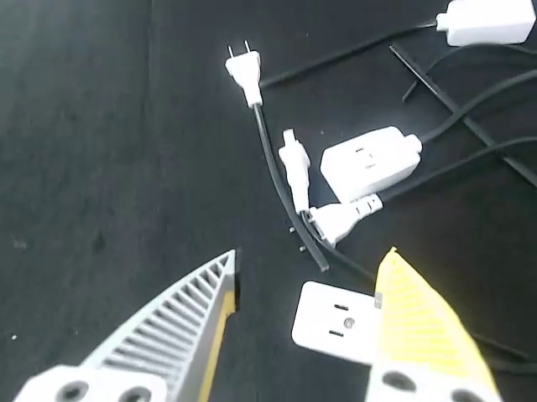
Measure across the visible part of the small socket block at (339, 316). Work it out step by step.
Real size ≈ 2.9 cm
Edges: (330, 354), (346, 290)
Size in the image = √((346 - 330)² + (354 - 290)²) = 66 px
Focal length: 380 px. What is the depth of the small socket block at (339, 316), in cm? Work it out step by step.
Depth = focal length · real size / size in the image = 380 · 2.9 / 66 = 16.7 cm
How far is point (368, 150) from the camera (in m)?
0.204
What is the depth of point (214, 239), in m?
0.211
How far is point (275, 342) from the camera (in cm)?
18.4
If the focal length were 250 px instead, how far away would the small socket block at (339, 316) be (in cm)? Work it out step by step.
Depth = focal length · real size / size in the image = 250 · 2.9 / 66 = 11.0 cm
